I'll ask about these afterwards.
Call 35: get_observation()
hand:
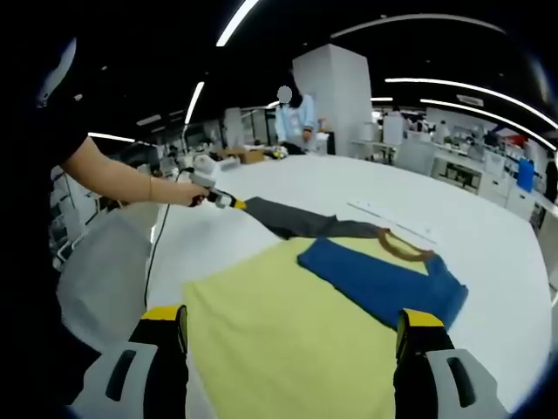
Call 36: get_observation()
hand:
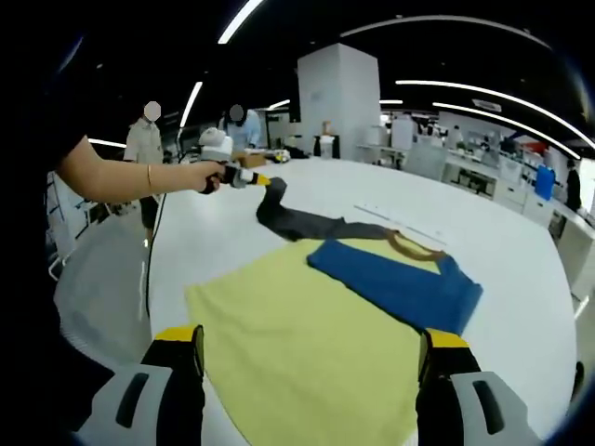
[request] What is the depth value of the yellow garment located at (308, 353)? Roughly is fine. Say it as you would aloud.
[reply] two hundred two millimetres
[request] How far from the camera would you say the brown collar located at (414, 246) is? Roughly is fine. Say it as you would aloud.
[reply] three hundred sixty-two millimetres
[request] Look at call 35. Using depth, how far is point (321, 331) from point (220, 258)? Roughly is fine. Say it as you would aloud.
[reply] two hundred forty-nine millimetres
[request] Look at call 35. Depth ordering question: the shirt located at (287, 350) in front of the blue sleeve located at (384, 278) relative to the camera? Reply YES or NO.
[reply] YES
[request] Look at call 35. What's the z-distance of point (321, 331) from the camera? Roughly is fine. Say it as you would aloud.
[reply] two hundred six millimetres
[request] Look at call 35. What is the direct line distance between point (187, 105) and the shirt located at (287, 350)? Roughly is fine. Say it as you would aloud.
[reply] six thousand eighteen millimetres
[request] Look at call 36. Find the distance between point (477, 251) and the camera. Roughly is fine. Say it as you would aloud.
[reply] three hundred thirty millimetres
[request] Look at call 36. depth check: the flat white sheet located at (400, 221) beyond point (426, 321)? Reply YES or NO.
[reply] YES
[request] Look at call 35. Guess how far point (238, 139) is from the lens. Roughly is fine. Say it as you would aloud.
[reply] five thousand three hundred twenty-one millimetres
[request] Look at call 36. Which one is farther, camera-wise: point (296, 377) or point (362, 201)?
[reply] point (362, 201)
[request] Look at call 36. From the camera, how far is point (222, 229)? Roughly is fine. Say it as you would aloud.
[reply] four hundred ninety-four millimetres
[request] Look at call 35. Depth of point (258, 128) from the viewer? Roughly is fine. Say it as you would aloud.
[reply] five thousand three hundred ninety-four millimetres
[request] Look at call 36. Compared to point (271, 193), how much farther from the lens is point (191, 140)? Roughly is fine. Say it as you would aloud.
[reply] three thousand eight hundred twenty-five millimetres
